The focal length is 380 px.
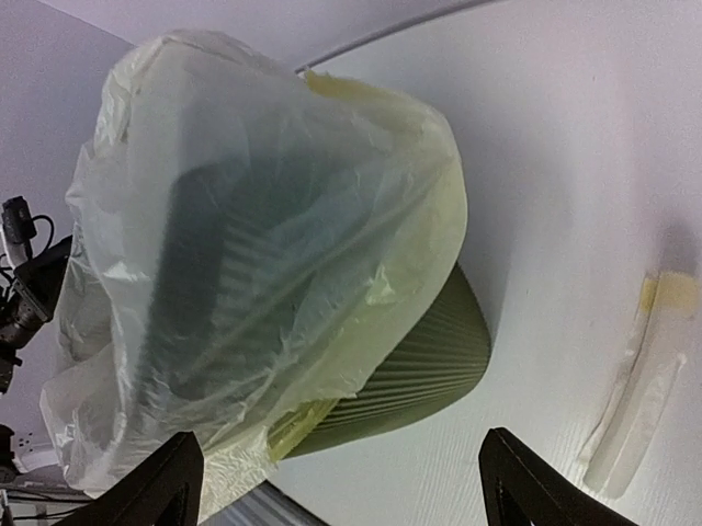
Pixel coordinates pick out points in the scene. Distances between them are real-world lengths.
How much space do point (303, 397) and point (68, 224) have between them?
750 mm

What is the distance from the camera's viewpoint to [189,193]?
10.5 cm

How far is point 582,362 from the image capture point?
0.26 meters

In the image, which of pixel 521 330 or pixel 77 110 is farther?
pixel 77 110

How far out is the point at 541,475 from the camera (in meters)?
0.07

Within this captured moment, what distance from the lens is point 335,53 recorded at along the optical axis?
632mm

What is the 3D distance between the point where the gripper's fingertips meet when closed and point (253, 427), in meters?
0.04

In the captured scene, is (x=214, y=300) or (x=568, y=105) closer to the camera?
(x=214, y=300)

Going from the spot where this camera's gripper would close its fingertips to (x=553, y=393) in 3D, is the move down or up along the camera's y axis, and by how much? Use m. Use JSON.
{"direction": "down", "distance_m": 0.057}

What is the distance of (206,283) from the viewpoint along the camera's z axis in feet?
0.34

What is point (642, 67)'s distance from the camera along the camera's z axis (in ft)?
0.85

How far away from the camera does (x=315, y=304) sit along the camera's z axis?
0.12 metres

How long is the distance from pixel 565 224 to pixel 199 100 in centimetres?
30.9

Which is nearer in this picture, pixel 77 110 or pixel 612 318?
pixel 612 318

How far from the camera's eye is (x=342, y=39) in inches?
24.10

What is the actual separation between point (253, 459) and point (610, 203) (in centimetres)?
33.0

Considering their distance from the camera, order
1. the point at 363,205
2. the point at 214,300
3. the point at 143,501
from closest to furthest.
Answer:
1. the point at 143,501
2. the point at 214,300
3. the point at 363,205

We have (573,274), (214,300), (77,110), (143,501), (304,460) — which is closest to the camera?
(143,501)

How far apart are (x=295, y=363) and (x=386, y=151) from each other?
8.0cm

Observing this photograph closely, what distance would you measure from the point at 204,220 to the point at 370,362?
7.7 cm

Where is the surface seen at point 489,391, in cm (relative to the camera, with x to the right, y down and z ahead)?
(13.2, 11.5, 31.0)

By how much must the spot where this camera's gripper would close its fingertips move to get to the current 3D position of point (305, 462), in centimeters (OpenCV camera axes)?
(-4.7, 20.2, 34.0)

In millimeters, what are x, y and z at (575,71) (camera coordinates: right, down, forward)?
(245, -203, 311)

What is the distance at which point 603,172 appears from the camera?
279 mm

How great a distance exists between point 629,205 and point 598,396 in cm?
16.3

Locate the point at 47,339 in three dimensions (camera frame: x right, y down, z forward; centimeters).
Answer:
(-60.6, 15.5, 59.9)

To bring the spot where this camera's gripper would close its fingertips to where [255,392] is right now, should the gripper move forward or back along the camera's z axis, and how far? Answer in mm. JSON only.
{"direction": "forward", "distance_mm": 22}
